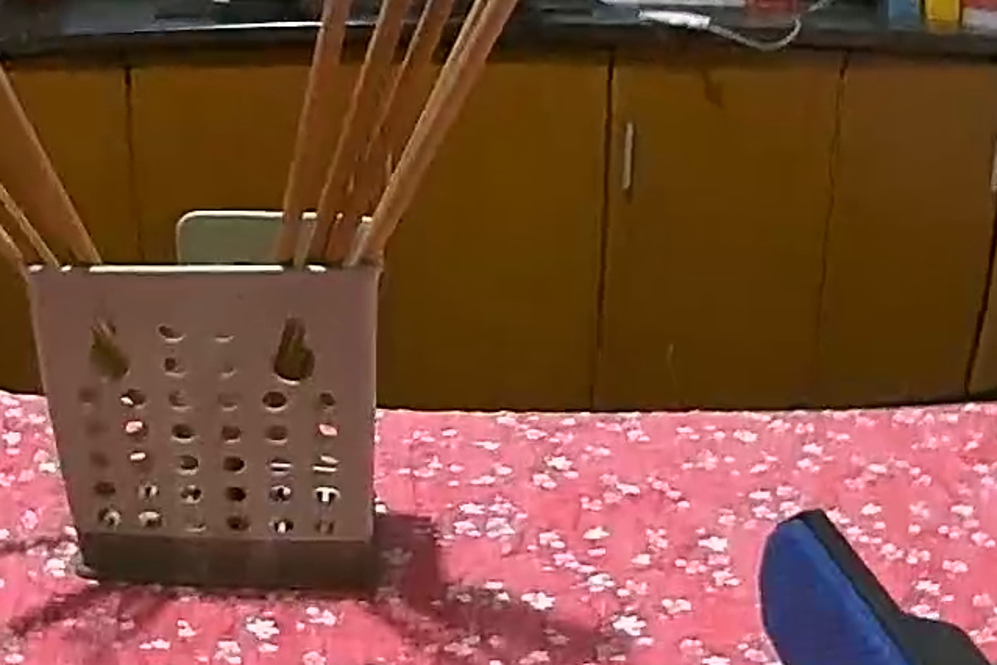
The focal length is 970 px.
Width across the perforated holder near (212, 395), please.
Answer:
0.126 meters.
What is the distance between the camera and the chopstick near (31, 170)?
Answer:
0.320 meters.
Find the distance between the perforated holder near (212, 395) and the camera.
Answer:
0.356 meters.
